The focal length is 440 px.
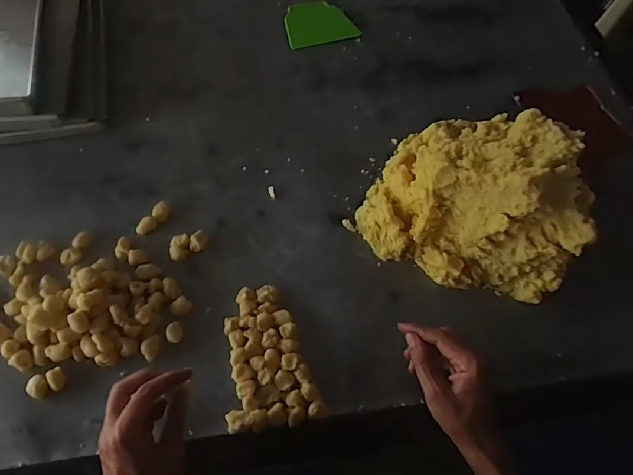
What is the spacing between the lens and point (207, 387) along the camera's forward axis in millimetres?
480

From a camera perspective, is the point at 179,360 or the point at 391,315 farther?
the point at 391,315

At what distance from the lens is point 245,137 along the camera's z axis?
649 mm

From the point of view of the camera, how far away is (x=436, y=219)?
55.6cm

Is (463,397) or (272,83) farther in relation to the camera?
(272,83)

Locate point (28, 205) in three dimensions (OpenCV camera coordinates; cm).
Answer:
(-38.4, -4.3, 56.5)

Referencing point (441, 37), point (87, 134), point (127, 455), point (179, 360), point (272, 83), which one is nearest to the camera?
point (127, 455)

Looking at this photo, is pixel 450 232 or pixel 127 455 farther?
pixel 450 232

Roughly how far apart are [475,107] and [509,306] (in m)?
0.327

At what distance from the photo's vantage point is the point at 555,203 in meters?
0.509

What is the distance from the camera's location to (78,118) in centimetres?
59.9

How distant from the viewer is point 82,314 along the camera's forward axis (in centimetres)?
46.8

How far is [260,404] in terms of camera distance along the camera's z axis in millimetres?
466

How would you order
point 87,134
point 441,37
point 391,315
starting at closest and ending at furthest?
point 391,315 < point 87,134 < point 441,37

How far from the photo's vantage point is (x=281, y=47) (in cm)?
74.5

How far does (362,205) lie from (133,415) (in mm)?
378

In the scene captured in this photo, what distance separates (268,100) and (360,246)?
0.923 feet

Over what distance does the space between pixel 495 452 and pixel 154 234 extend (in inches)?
17.78

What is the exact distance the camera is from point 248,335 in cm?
50.1

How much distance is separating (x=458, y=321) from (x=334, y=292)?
15.0cm

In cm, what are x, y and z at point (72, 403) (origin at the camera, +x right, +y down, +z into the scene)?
(-26.4, 18.0, 46.4)

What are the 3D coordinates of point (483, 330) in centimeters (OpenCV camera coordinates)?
(19.5, 11.0, 54.0)

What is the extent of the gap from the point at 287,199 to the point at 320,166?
73mm
